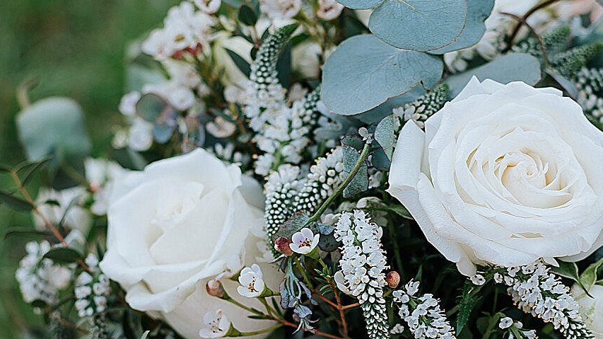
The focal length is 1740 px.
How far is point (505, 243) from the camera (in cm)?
57.7
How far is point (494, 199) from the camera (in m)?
0.579
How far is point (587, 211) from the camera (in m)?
0.581
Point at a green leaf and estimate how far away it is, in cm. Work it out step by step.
Position in the image: (372, 73)
Edges: (322, 85), (440, 61)
Apparent size = sqrt((440 - 322)^2 + (85 - 61)^2) = 120 px
True size: about 4.2 cm
Distance from the camera = focal length * true size / apparent size = 1740 * 4.2 / 120 = 60.9 cm
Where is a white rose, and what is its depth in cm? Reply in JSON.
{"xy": [513, 177], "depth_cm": 58.8}
